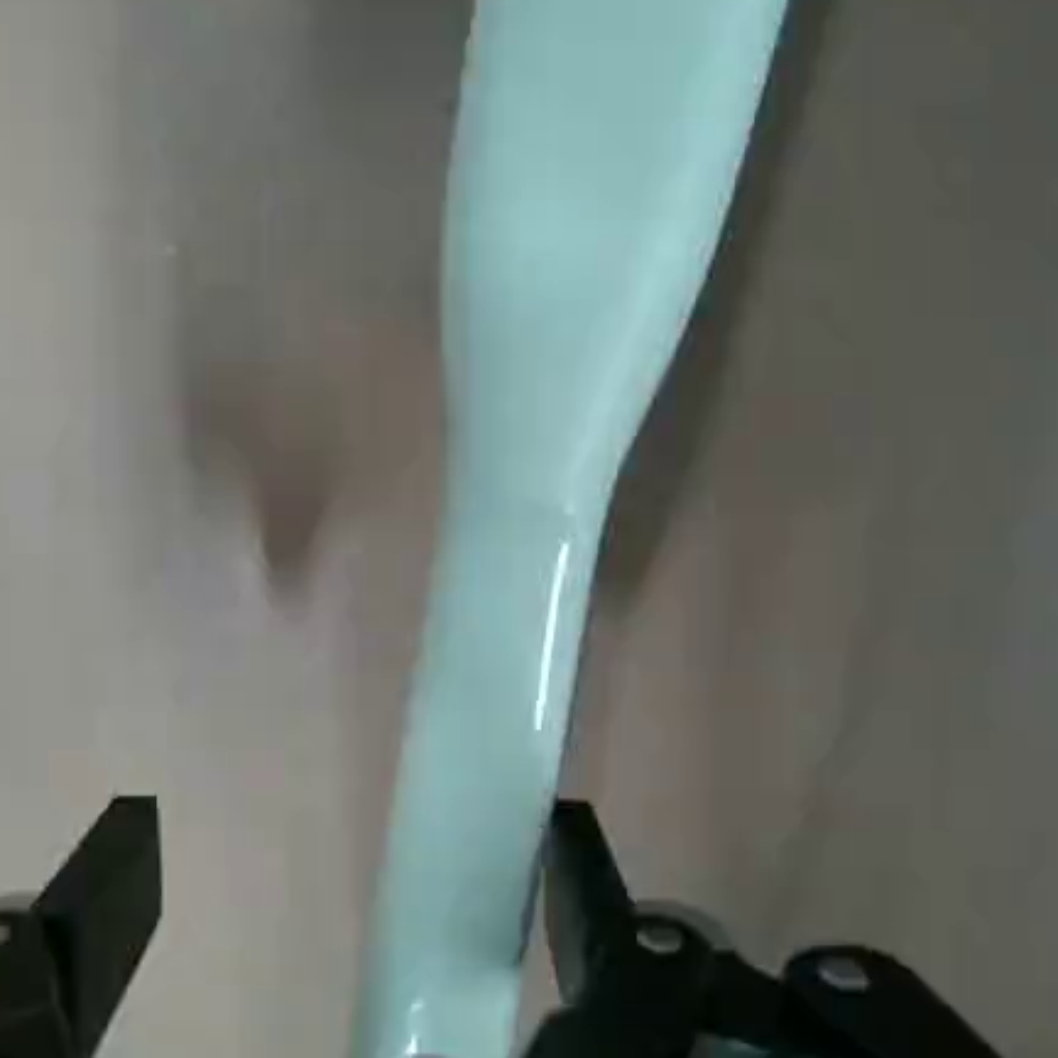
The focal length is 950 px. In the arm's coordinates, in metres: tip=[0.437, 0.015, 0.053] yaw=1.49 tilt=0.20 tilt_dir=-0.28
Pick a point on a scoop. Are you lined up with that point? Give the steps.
Scoop: at (623, 47)
Where the gripper would land: (381, 685)
Error right in the image: about 0.037 m
Error up in the image: about 0.117 m
Image right, in the arm's axes = (cos(yaw), sin(yaw)) = (cos(1.49), sin(1.49)) = (0.081, 0.997)
Image up, in the arm's axes = (-sin(yaw), cos(yaw)) = (-0.997, 0.081)
Move = error right * image right + error up * image up = 0.037 * (0.081, 0.997) + 0.117 * (-0.997, 0.081) = (-0.114, 0.046) m
New position = tip + move = (0.437, 0.015) + (-0.114, 0.046) = (0.323, 0.061) m
Length of the move = sqrt((-0.114)^2 + 0.046^2) = 0.123 m
Lined up (within 0.02 m)? 0.123 >= 0.02, so no
